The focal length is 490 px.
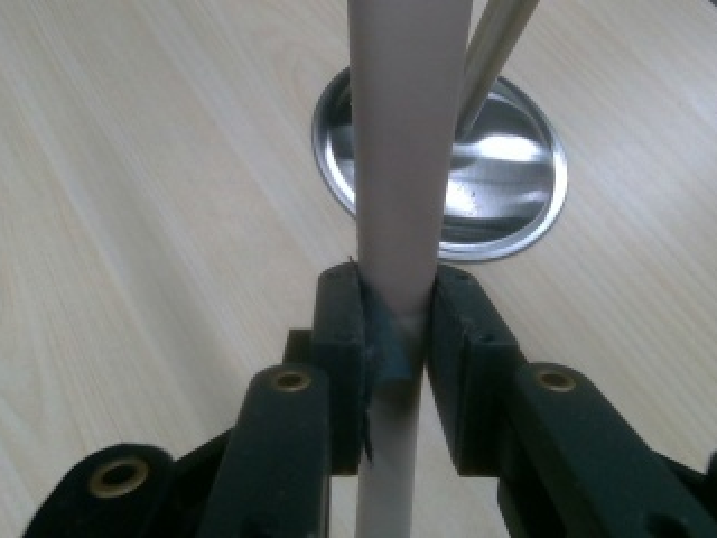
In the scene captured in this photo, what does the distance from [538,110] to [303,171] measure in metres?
0.151

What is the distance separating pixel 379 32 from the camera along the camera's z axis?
0.060 m

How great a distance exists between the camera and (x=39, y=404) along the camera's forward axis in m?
0.183

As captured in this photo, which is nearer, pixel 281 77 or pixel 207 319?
pixel 207 319

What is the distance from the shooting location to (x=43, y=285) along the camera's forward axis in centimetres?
20.2

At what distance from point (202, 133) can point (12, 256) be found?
0.104 meters

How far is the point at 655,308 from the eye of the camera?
25.6 centimetres

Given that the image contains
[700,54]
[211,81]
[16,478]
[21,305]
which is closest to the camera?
[16,478]

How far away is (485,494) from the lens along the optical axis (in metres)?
0.201

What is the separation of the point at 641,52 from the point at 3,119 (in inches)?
15.62

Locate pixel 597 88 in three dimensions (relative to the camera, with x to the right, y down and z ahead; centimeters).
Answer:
(15.5, -11.8, 32.0)

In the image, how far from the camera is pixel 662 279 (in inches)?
10.40

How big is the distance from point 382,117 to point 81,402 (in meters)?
0.178

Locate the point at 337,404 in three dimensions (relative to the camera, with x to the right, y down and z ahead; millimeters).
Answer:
(-3, 21, 76)

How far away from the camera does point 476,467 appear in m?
0.079

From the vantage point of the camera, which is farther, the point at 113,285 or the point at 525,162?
the point at 525,162

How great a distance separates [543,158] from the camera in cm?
27.7

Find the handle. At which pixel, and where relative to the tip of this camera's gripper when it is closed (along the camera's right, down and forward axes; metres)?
[406,144], offset (0.001, -0.025, -0.042)
